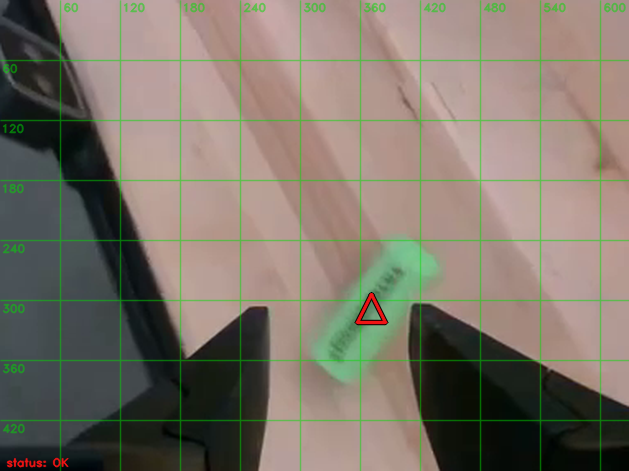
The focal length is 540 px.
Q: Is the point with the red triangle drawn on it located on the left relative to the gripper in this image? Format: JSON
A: {"answer": false}
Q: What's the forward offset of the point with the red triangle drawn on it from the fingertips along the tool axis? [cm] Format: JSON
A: {"answer_cm": 8.5}
